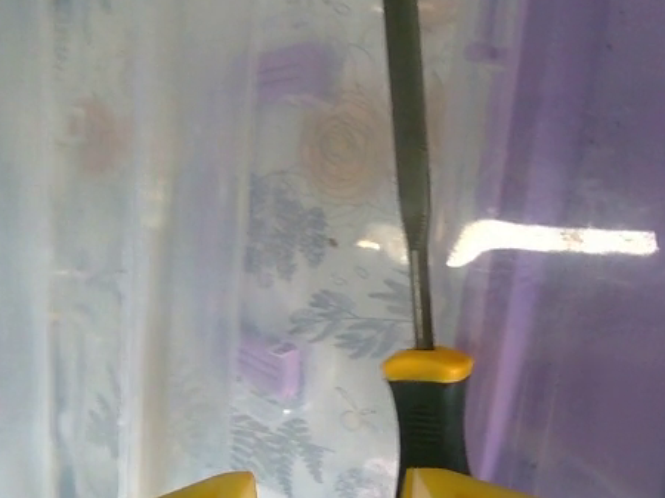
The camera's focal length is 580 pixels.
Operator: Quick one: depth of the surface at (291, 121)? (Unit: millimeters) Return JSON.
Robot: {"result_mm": 223}
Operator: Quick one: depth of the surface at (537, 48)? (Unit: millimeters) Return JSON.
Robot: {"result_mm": 175}
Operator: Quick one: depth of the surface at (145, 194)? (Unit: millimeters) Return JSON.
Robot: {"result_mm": 270}
